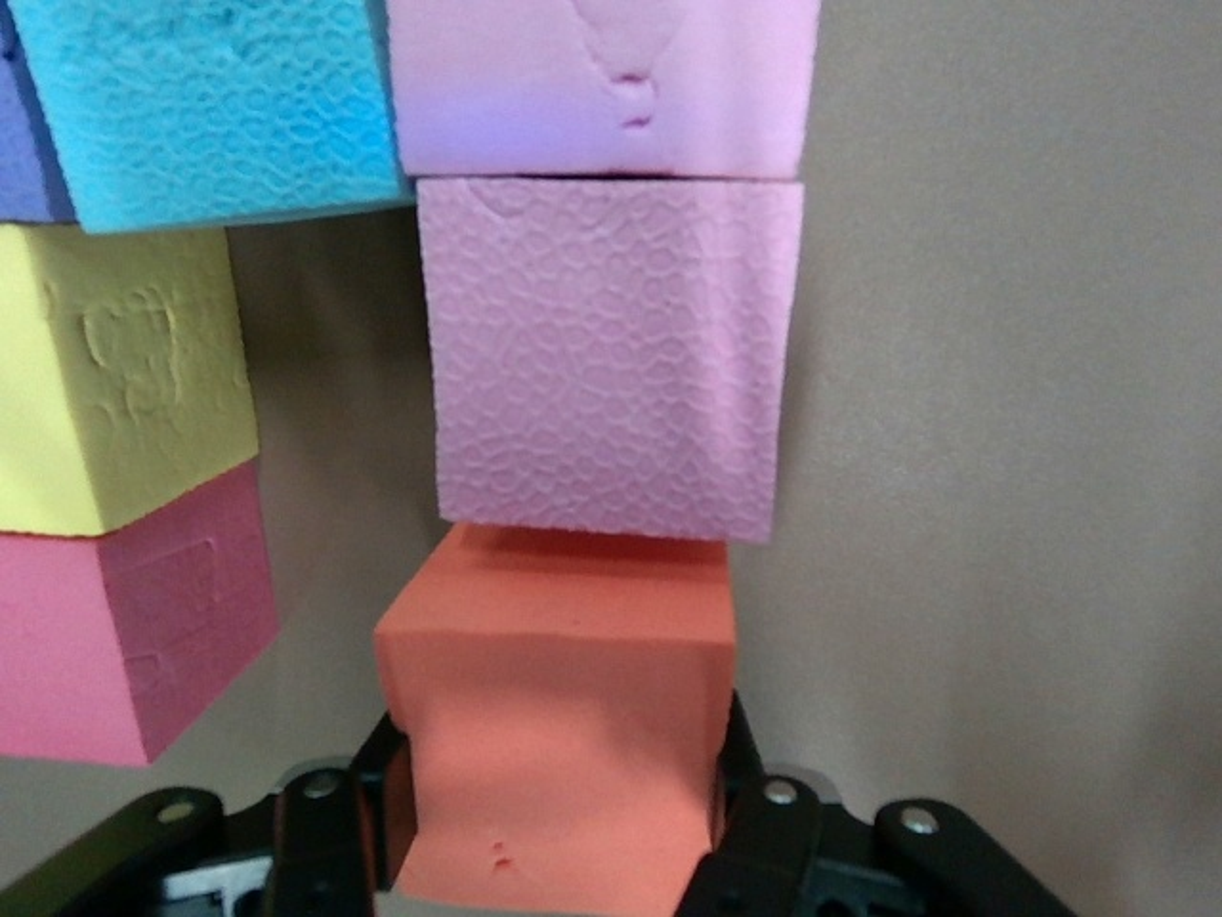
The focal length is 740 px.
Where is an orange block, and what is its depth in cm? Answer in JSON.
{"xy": [558, 663], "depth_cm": 12.6}
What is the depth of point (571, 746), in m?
0.131
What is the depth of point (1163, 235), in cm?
15.6
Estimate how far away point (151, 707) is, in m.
0.171
